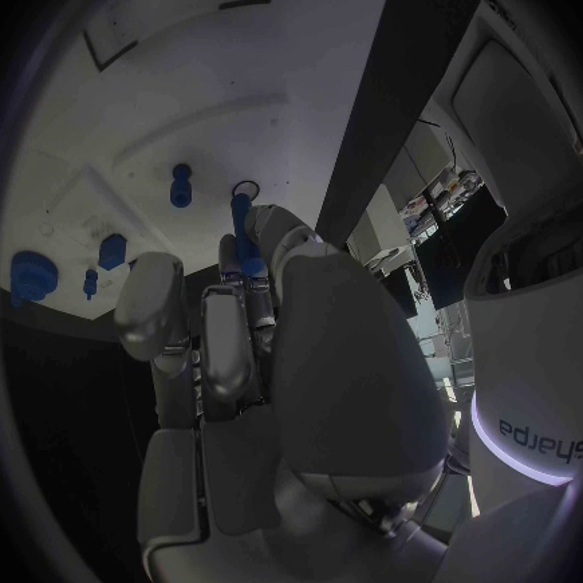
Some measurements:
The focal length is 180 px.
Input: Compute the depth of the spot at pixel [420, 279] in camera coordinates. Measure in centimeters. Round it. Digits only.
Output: 235
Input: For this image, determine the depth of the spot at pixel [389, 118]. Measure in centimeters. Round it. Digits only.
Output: 11
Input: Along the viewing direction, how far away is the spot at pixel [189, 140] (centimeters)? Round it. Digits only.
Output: 8
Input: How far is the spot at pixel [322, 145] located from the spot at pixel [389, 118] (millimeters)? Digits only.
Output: 65
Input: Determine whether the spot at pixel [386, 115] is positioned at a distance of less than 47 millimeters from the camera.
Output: No.
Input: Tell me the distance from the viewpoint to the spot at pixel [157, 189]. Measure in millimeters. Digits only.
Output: 95
